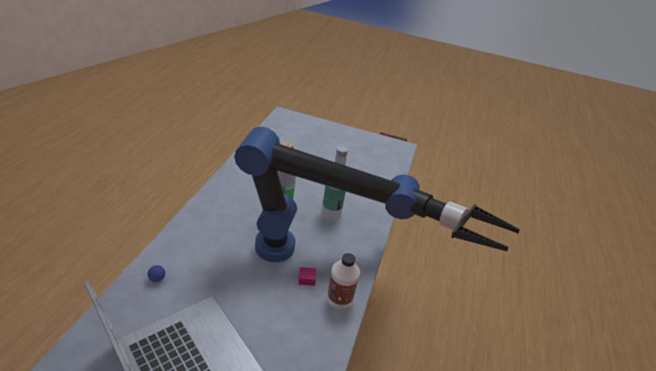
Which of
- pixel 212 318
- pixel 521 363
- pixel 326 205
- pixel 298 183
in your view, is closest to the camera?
pixel 212 318

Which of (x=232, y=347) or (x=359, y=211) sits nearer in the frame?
(x=232, y=347)

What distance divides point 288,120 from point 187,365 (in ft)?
3.40

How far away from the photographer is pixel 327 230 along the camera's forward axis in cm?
130.1

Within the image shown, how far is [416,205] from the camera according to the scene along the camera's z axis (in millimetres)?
1120

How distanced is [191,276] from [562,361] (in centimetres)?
168.7

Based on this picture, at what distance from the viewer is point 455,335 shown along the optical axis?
202.5 cm

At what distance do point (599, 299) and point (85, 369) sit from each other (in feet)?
7.58

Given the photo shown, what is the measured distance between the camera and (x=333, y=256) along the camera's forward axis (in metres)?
1.23

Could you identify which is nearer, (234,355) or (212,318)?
(234,355)

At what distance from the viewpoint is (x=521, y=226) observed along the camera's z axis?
268.7 centimetres

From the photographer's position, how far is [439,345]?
1.98 meters

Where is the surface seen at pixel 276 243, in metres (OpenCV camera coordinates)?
(-0.129, 0.145, 1.167)

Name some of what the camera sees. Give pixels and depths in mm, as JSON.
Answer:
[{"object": "block", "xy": [307, 276], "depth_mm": 1130}, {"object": "ball", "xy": [156, 273], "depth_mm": 1064}, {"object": "bottle", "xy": [343, 282], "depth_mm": 1037}]

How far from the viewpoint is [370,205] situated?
1416 mm

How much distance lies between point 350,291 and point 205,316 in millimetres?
327

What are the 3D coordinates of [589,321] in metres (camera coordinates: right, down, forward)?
(1.234, 0.644, 2.185)

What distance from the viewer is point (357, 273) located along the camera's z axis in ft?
3.44
